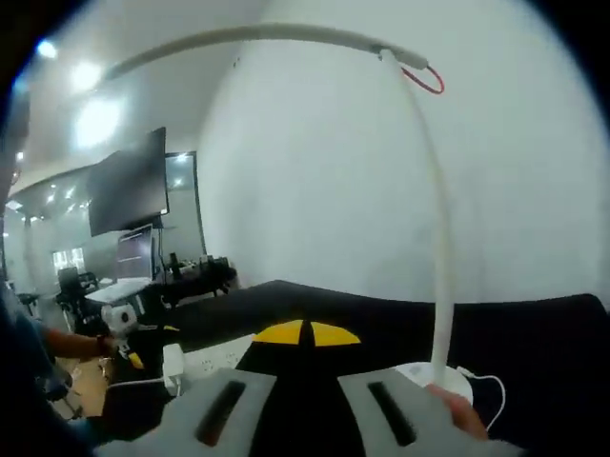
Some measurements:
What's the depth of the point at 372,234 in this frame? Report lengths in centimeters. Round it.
I'd estimate 51 centimeters.
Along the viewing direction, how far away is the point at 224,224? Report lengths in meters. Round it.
That's 1.58 meters.
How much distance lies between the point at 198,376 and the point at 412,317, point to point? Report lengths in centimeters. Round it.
Around 41 centimeters, point to point.
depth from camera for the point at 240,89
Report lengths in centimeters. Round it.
106 centimeters or so.
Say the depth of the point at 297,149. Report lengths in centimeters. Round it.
Looks like 70 centimeters.
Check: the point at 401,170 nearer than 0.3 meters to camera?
No.
